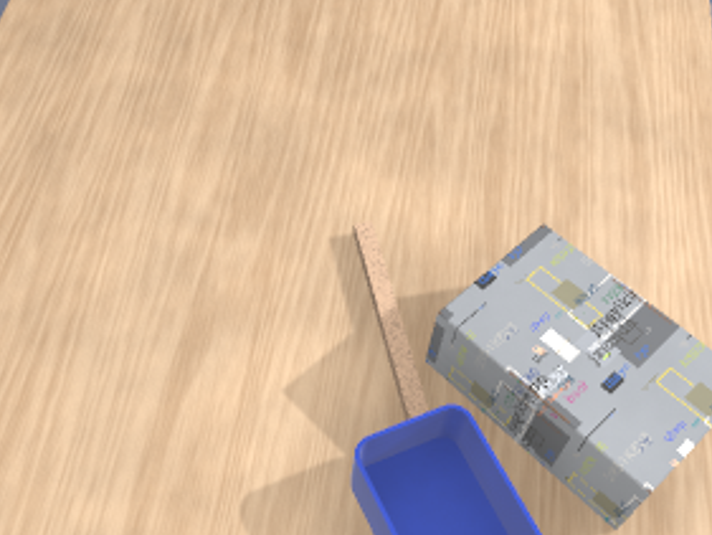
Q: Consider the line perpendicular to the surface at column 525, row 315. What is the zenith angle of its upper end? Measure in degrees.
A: 0°
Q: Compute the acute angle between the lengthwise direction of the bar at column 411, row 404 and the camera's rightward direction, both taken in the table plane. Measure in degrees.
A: 77°
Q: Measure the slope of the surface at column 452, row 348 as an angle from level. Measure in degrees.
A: 90°
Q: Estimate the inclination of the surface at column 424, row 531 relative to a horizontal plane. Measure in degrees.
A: 0°
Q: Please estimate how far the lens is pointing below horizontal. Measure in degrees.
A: 56°
